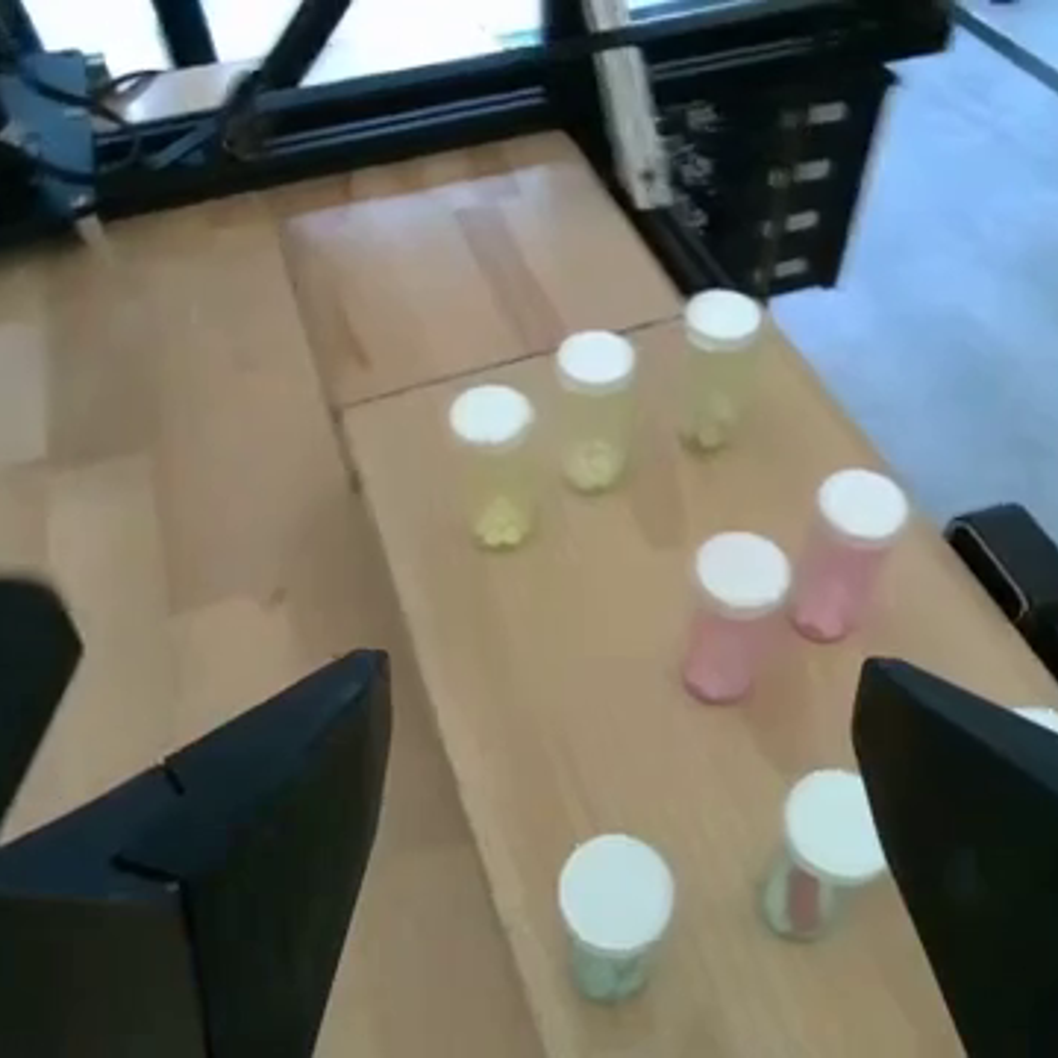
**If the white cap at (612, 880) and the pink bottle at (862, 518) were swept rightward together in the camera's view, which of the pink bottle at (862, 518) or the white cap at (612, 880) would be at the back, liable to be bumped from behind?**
the white cap

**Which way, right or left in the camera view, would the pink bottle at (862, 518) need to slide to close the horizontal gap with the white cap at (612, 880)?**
left

